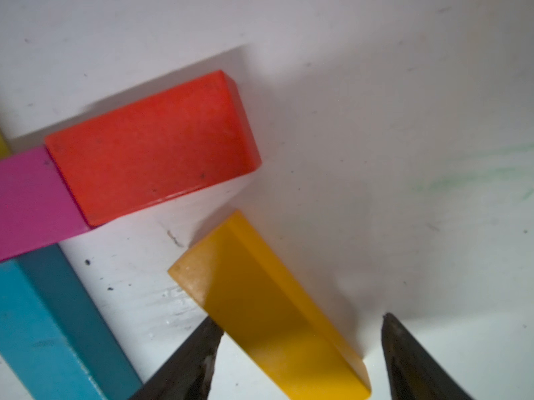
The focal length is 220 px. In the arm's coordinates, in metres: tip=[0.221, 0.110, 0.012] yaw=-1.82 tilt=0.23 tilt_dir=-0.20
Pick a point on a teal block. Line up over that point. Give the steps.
Teal block: at (39, 318)
Going straight down, the gripper lands at: (296, 326)
Error right in the image ≈ -0.096 m
Error up in the image ≈ 0.011 m
Image right, in the arm's axes = (cos(yaw), sin(yaw)) = (cos(-1.82), sin(-1.82)) = (-0.247, -0.969)
Image up, in the arm's axes = (-sin(yaw), cos(yaw)) = (0.969, -0.247)
Move = error right × image right + error up × image up = -0.096 × (-0.247, -0.969) + 0.011 × (0.969, -0.247) = (0.034, 0.090) m
New position = tip + move = (0.221, 0.110) + (0.034, 0.090) = (0.255, 0.200) m
Distance to move = √(0.034² + 0.090²) = 0.096 m
Lined up before moving (within 0.02 m)? 0.096 ≥ 0.02, so no
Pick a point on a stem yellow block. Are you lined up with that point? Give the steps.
Stem yellow block: at (230, 272)
Going straight down, the gripper lands at: (296, 326)
Error right in the image ≈ -0.023 m
Error up in the image ≈ 0.030 m
Image right, in the arm's axes = (cos(yaw), sin(yaw)) = (cos(-1.82), sin(-1.82)) = (-0.247, -0.969)
Image up, in the arm's axes = (-sin(yaw), cos(yaw)) = (0.969, -0.247)
Move = error right × image right + error up × image up = -0.023 × (-0.247, -0.969) + 0.030 × (0.969, -0.247) = (0.035, 0.015) m
New position = tip + move = (0.221, 0.110) + (0.035, 0.015) = (0.256, 0.125) m
Distance to move = √(0.035² + 0.015²) = 0.038 m
Lined up (within 0.02 m)? 0.038 ≥ 0.02, so no
